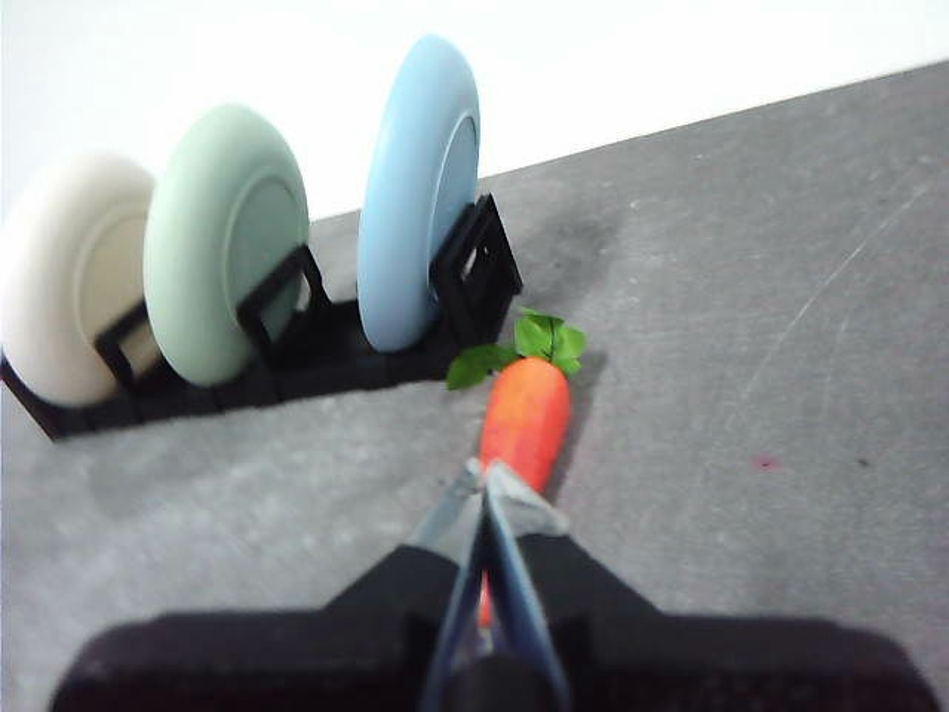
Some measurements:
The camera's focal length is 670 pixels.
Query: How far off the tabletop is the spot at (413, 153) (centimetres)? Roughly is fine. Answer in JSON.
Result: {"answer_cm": 15}
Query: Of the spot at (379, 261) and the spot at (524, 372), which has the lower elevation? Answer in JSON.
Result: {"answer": "spot at (524, 372)"}
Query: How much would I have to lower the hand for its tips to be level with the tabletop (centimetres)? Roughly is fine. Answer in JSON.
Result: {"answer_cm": 14}
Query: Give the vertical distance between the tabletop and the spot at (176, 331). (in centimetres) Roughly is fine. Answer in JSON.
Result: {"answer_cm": 9}
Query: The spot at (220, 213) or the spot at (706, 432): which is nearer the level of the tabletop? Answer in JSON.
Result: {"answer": "spot at (706, 432)"}
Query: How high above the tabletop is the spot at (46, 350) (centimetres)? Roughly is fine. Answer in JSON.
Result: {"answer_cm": 9}
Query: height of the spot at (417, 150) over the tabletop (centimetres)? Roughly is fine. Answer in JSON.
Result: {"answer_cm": 15}
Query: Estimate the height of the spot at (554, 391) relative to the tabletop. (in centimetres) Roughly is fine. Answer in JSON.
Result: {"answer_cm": 3}
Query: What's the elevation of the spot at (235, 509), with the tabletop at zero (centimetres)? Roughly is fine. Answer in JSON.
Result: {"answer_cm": 0}
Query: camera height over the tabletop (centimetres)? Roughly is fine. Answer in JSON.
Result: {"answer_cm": 22}
